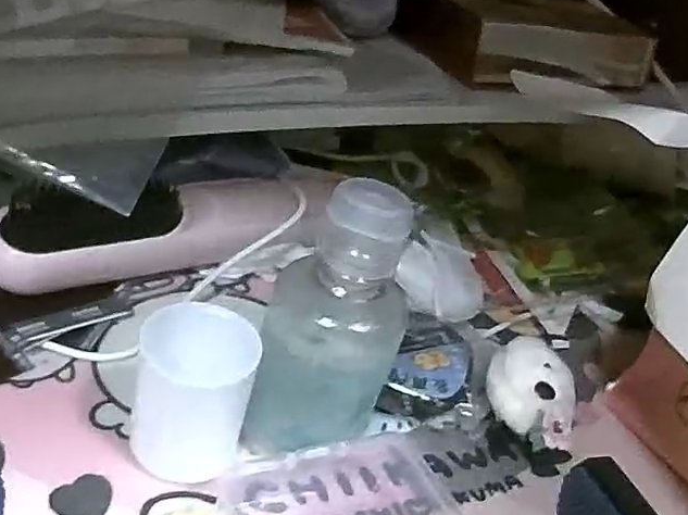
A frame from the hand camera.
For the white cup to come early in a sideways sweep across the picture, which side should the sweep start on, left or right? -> left
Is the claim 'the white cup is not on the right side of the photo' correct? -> yes
